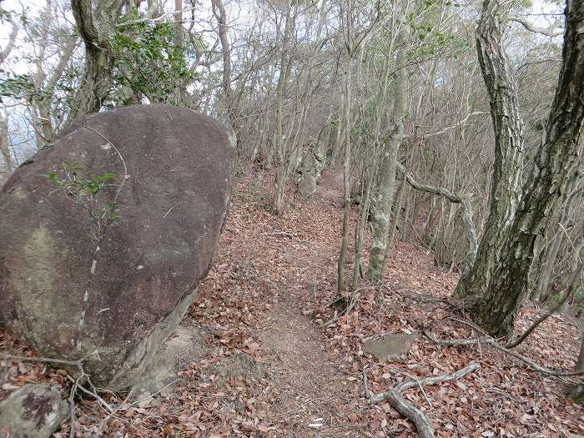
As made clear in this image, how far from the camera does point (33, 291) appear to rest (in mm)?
3197

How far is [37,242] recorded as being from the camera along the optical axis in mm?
3346

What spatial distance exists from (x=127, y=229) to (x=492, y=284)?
4836mm

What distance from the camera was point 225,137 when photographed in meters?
5.57

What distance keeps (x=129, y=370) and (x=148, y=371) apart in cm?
41

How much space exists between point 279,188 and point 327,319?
246 inches

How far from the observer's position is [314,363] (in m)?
4.77

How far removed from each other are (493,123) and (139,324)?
563 cm

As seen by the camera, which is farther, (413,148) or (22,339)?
(413,148)

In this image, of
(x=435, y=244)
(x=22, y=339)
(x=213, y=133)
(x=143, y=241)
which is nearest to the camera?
(x=22, y=339)

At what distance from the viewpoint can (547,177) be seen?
12.6 ft

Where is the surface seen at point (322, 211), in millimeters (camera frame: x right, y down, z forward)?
(1321, -326, 14109)

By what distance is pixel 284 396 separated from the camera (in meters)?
4.12

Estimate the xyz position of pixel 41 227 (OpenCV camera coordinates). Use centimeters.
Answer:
(-263, 9, 341)

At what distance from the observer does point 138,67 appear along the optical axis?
6406 mm

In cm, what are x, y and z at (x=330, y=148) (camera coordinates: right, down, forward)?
(279, -511, 2342)

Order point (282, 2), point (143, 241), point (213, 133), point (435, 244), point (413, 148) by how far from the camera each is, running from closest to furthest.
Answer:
point (143, 241), point (213, 133), point (413, 148), point (282, 2), point (435, 244)

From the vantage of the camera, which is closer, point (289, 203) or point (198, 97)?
point (198, 97)

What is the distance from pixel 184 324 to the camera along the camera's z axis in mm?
4914

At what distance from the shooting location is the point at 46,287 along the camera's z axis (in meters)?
3.24

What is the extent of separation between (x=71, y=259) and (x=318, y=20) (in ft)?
35.1

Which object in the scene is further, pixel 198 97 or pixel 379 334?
pixel 198 97

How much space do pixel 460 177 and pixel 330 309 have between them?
28.4 feet
